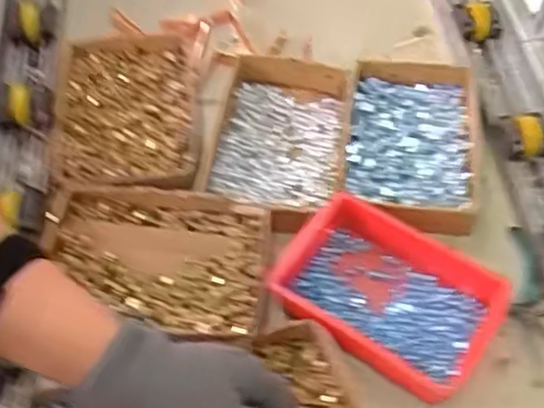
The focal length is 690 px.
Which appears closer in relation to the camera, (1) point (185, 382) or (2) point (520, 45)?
(1) point (185, 382)

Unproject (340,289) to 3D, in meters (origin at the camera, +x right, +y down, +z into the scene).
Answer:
(0.071, 0.088, 0.710)

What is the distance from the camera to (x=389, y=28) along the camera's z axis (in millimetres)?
955

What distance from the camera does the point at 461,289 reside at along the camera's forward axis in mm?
695

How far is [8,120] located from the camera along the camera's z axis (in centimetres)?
79.9

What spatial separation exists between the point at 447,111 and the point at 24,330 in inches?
23.06

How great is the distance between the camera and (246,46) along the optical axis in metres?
0.913

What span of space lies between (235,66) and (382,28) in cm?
22.9

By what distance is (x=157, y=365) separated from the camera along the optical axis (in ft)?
1.340

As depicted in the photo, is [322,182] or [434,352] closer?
[434,352]

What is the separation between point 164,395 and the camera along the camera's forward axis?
0.407 m

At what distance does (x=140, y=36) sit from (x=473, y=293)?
20.27 inches

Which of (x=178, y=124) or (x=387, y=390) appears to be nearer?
(x=387, y=390)

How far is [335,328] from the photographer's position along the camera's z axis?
62.7cm

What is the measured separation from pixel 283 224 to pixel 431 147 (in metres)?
0.201

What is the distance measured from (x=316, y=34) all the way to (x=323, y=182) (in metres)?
0.323

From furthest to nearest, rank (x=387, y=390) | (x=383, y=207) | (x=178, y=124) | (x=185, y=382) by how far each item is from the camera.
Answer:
(x=178, y=124), (x=383, y=207), (x=387, y=390), (x=185, y=382)

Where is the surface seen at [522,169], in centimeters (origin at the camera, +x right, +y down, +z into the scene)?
(28.5, -3.9, 76.9)

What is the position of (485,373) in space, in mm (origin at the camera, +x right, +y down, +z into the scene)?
(209, 166, 664)

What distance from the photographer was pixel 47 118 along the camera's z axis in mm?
780

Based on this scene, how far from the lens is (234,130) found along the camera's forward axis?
82.0 cm

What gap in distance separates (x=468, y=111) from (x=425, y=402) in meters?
0.361

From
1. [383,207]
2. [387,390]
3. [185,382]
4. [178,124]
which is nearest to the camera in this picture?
[185,382]
